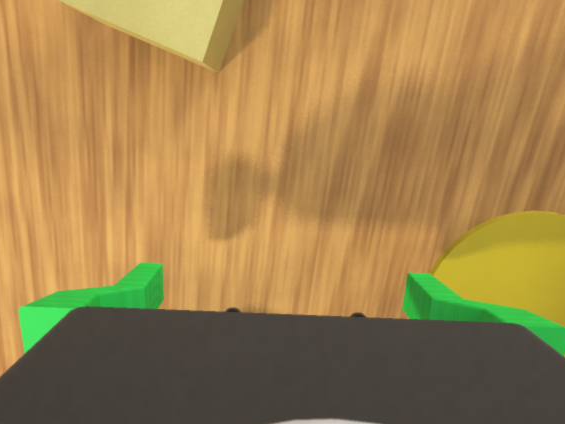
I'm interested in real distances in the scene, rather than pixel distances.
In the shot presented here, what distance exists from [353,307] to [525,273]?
86mm

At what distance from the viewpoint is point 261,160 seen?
6.45 inches

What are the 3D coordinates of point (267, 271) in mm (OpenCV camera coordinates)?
(-9, 32, 181)

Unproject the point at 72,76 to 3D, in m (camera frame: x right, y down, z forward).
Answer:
(-0.098, -0.063, 0.150)

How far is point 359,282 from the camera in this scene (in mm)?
184

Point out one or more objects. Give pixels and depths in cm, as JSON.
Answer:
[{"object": "coaster", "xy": [539, 271], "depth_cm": 17.9}]

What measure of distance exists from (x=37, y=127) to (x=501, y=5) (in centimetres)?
21.6

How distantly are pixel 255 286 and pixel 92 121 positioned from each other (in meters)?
0.12

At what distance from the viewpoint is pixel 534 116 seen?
16.2 centimetres

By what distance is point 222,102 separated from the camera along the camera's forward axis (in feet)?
0.51

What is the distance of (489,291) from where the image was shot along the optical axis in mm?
182

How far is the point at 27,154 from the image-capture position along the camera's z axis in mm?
160

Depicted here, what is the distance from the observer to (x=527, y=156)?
0.548 ft

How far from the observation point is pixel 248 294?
184 mm

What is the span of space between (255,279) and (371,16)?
13.6 cm
